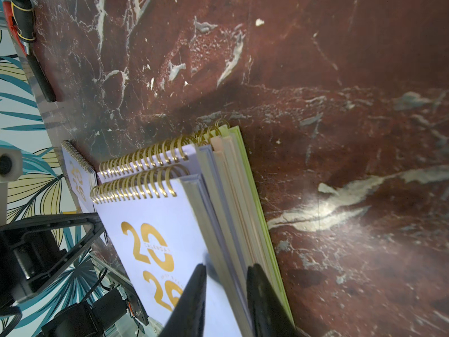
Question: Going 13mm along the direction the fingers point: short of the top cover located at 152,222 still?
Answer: Yes

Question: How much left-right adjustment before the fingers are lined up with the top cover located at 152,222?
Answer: 4.8cm left

